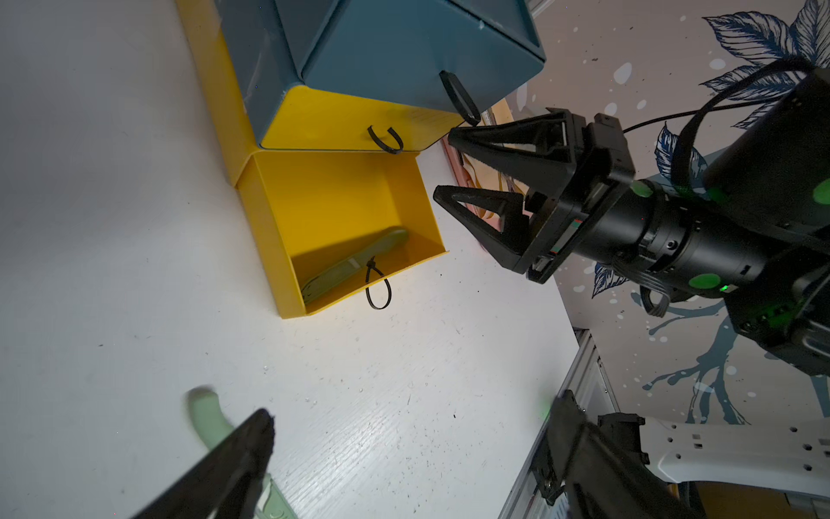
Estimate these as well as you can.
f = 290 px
Q1. Should the end effector go left or right so it's aligned with the green knife at (x=355, y=265)?
A1. left

Q2. Should the end effector go left or right so it's aligned with the yellow drawer at (x=270, y=242)?
A2. left

Q3. Say the depth of the yellow drawer at (x=270, y=242).
A3. 24.2 centimeters

